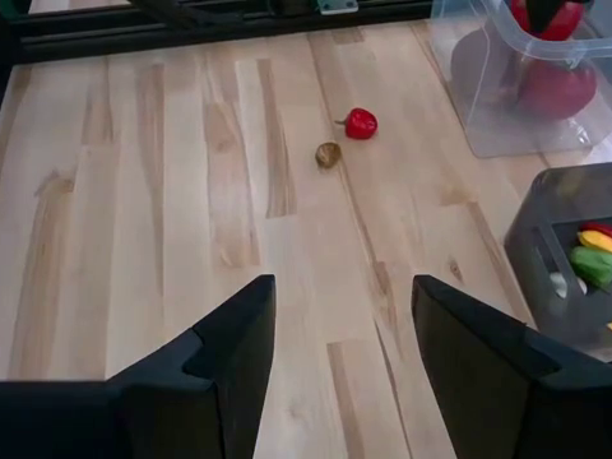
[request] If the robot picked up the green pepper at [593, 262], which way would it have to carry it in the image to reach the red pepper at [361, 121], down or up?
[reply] up
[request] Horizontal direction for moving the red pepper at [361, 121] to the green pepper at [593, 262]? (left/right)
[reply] right
